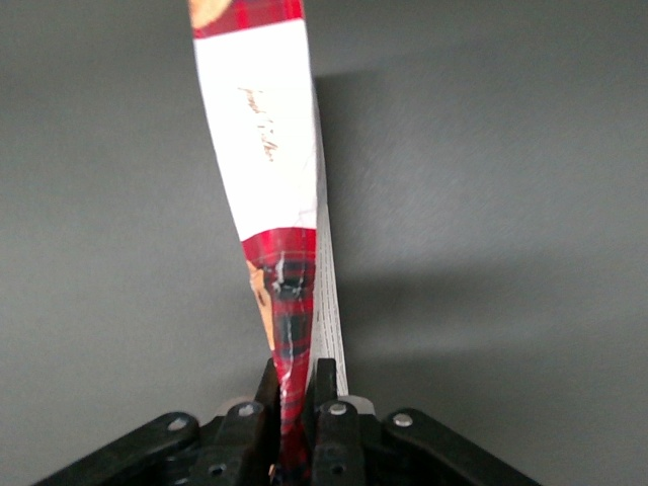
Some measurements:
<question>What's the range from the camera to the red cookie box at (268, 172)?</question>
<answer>4.0 in.</answer>
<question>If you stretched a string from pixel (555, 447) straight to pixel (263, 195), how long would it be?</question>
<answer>I'd say 8.4 in.</answer>
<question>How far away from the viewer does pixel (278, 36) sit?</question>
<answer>The depth is 3.8 in.</answer>
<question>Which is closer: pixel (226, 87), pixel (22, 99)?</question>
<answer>I'd say pixel (226, 87).</answer>
